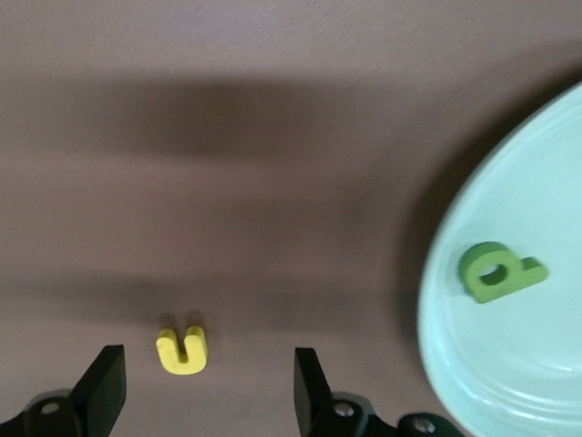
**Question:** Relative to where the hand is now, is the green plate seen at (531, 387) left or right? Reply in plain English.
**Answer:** Should be right.

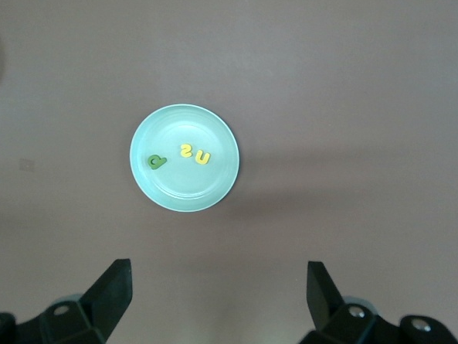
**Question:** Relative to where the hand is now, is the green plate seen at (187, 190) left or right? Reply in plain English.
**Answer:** Should be left.

